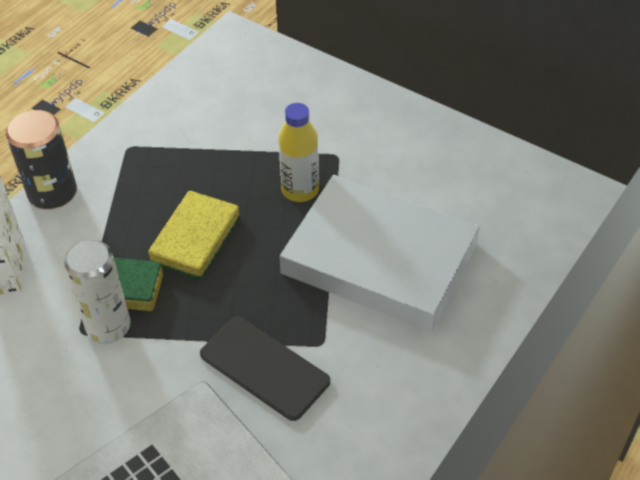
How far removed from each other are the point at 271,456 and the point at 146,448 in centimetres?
13.5

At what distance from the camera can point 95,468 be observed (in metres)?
1.108

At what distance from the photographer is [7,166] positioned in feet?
8.483

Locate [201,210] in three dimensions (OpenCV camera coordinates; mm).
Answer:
(-150, -37, 1320)

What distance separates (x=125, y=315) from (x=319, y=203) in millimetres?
281

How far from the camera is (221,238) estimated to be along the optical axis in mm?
1302

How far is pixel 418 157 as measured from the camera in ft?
4.622

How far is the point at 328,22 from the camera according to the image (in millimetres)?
1702

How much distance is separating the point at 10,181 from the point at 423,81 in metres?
1.289

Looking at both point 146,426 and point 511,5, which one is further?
point 511,5

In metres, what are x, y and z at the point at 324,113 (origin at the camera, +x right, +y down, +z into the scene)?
(0.006, -0.178, 1.466)

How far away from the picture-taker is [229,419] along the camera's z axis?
1.143 metres

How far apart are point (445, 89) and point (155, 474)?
820 millimetres

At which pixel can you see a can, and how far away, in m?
(41,159), 1.283 m

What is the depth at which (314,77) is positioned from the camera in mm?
1514

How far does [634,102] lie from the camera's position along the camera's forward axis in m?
1.444

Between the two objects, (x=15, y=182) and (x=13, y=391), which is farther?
(x=15, y=182)

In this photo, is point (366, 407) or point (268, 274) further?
point (268, 274)
